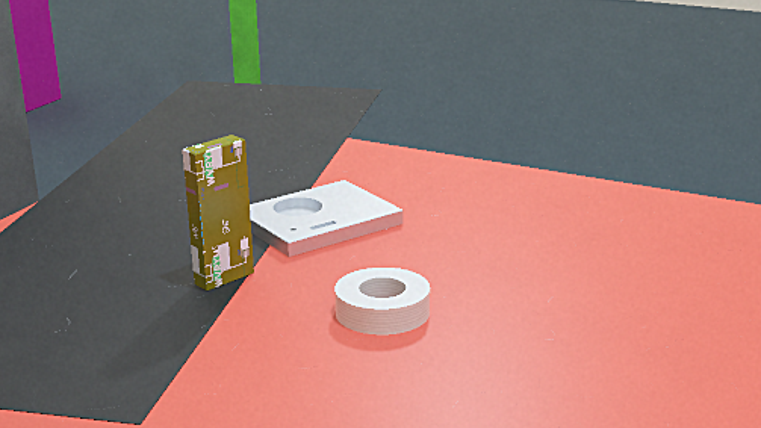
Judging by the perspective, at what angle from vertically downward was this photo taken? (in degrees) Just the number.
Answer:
68
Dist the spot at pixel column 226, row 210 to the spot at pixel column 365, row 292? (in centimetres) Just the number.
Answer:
11.4
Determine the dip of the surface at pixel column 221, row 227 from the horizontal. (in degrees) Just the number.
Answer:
90
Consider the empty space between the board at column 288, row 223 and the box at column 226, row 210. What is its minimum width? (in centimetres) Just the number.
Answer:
3.7
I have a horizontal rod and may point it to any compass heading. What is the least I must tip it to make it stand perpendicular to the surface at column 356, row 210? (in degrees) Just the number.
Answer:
90
